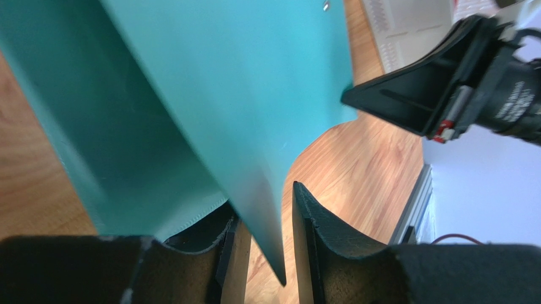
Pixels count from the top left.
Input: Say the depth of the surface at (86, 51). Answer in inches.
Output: 4.4
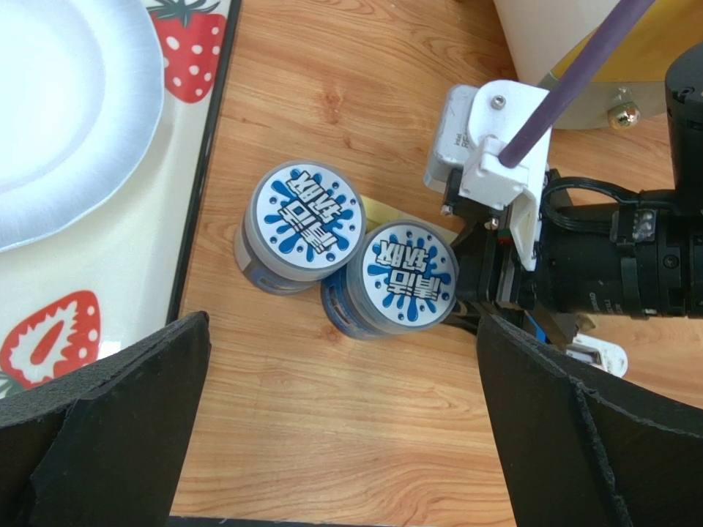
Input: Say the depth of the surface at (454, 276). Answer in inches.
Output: 10.9
